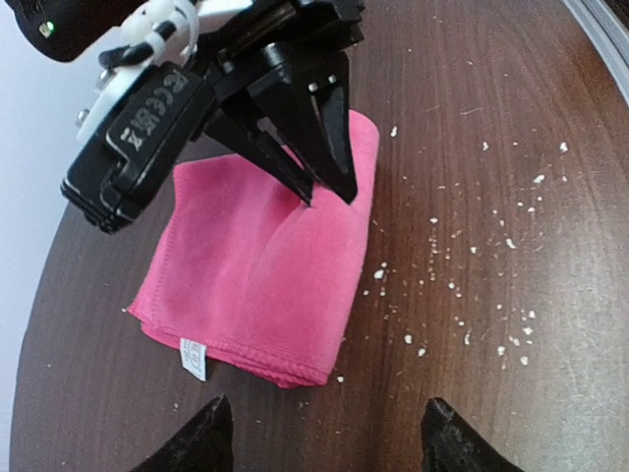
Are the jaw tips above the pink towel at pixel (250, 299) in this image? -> no
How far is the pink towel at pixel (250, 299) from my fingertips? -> approximately 69 millimeters
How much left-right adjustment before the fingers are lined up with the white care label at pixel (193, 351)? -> 88 millimeters to the left
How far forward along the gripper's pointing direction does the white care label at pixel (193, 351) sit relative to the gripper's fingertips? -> approximately 90 millimeters
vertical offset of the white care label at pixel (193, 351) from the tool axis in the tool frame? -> 59 millimeters down
